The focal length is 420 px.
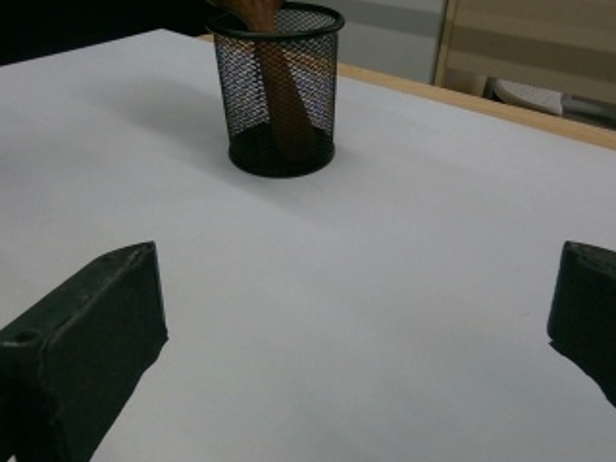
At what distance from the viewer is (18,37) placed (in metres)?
0.865

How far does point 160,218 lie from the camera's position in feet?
0.881

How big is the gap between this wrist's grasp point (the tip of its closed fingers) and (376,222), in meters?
0.156

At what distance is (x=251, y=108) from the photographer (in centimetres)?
27.6

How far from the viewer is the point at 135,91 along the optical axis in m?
0.438

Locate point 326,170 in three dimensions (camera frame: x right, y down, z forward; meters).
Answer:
(0.014, -0.045, 0.313)

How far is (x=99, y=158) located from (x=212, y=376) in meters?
0.225

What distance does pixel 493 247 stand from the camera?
0.245m

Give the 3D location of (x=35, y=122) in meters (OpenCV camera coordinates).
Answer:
(-0.244, -0.098, 0.379)

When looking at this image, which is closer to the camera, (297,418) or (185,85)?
(297,418)

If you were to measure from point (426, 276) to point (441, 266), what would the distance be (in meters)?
0.013

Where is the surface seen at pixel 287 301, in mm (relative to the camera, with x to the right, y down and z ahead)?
(-10, 36, 214)

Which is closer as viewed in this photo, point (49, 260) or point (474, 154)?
point (49, 260)

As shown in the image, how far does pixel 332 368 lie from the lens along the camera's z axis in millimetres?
183

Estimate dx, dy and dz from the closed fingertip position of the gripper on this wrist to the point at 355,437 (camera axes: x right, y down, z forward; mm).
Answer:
(6, 73, 47)

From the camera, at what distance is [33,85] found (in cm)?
44.9

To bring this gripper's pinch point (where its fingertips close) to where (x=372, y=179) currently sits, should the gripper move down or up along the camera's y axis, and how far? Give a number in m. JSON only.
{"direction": "up", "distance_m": 0.043}

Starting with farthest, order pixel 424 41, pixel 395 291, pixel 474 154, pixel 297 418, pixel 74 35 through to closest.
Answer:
pixel 424 41 → pixel 74 35 → pixel 474 154 → pixel 395 291 → pixel 297 418

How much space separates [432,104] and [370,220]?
0.204m

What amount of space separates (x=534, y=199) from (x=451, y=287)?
0.115 metres

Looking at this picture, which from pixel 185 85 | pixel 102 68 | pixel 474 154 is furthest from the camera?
pixel 102 68

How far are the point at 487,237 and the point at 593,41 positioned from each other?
48.29 inches

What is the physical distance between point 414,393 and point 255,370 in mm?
69

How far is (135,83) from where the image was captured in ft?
1.491

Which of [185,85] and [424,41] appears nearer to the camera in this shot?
[185,85]

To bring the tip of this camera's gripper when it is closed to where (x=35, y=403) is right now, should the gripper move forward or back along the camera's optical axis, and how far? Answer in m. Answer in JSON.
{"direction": "back", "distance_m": 0.054}

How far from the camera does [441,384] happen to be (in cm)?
17.7
